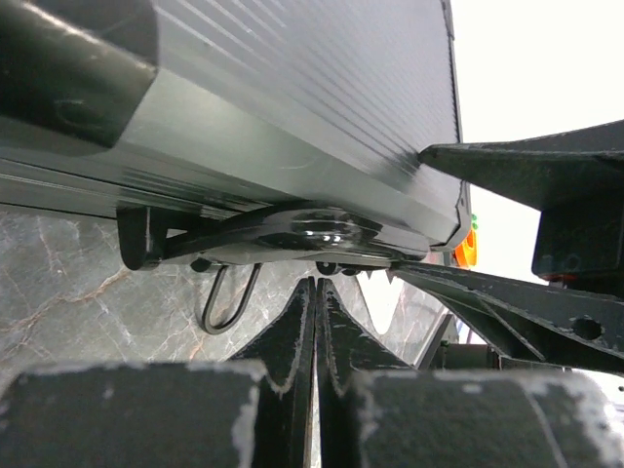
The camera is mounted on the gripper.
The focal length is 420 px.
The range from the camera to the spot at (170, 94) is 3.0 in.
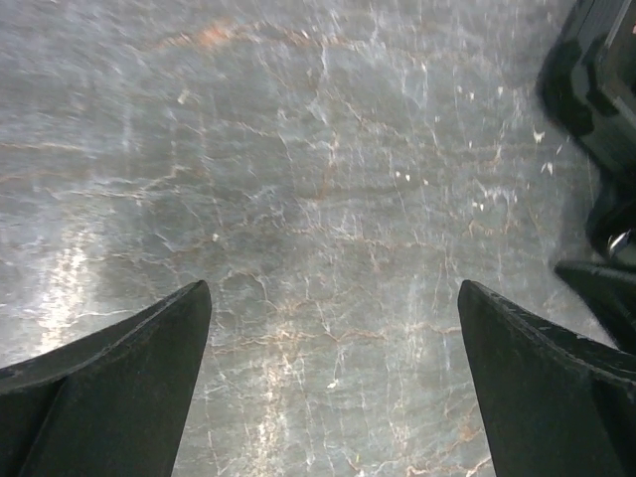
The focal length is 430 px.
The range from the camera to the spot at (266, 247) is 9.2 in.
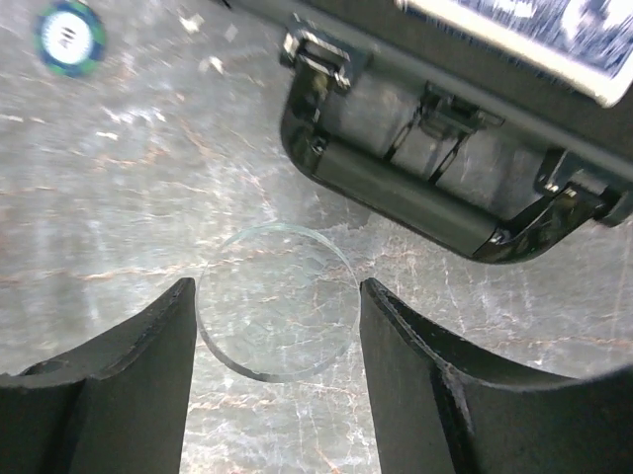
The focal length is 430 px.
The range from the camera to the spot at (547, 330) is 9.2 in.
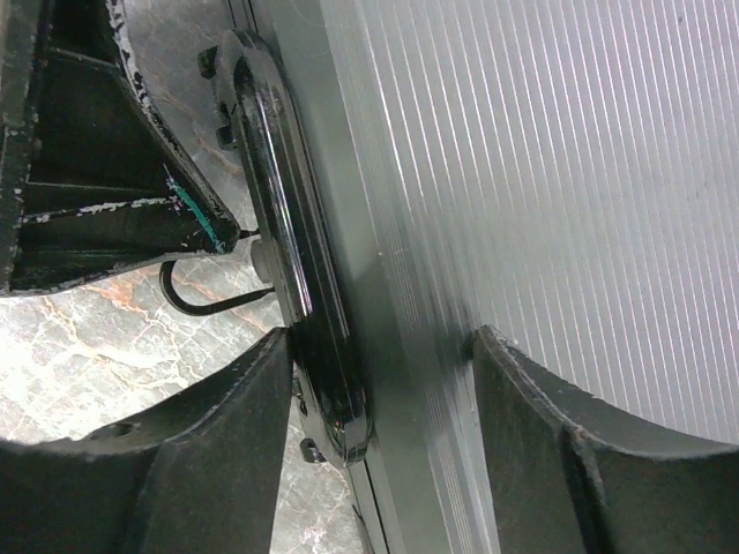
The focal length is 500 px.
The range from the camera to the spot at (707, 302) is 7.2 in.
